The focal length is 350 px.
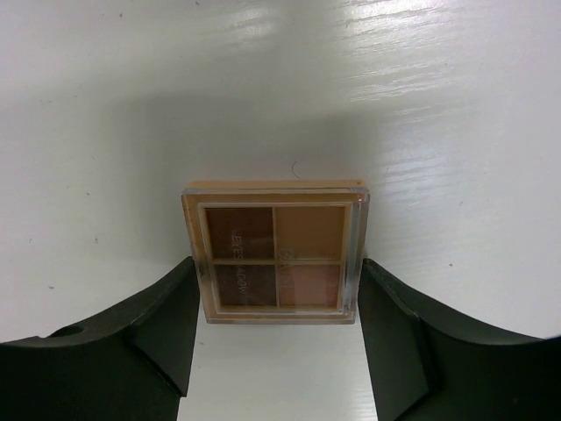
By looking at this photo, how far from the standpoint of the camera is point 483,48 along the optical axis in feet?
0.342

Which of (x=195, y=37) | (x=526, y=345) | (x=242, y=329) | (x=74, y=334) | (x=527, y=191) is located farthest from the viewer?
(x=242, y=329)

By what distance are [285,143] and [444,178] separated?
0.198 feet

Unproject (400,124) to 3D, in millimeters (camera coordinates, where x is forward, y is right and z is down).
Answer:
(117, 39, -31)

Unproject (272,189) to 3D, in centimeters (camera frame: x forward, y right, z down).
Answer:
(12.6, -0.5, -0.9)

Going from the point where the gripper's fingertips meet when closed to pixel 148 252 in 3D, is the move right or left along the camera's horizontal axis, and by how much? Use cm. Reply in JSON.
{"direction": "left", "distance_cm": 5.7}

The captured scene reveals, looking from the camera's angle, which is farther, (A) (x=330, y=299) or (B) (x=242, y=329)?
(B) (x=242, y=329)

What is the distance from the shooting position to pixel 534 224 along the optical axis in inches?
5.37

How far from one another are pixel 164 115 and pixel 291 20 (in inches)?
2.04

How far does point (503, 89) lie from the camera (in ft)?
0.362

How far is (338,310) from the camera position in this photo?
155 mm

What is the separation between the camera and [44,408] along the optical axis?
2.08 inches

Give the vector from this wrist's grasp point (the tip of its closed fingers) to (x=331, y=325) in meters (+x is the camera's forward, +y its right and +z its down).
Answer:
(0.021, 0.025, 0.033)

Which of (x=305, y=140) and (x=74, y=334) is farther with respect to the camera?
(x=305, y=140)

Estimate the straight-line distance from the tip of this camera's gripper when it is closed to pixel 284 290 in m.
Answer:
0.012

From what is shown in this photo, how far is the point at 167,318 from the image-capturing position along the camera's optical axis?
0.098 m

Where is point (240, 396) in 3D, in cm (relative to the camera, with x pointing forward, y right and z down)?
(20.5, -2.8, 10.9)

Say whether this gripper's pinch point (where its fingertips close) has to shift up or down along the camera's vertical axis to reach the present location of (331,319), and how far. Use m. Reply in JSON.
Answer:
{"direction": "down", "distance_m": 0.026}

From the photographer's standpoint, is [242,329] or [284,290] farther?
[242,329]

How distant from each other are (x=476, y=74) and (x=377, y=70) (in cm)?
3.2

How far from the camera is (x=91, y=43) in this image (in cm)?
10.7

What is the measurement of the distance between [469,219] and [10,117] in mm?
174

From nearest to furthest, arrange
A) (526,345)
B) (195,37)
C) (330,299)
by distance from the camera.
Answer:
(526,345) < (195,37) < (330,299)

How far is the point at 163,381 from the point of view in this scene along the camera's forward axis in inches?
3.69

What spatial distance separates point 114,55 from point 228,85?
0.037m

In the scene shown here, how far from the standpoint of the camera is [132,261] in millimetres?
152

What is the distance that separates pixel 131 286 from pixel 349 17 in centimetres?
14.2
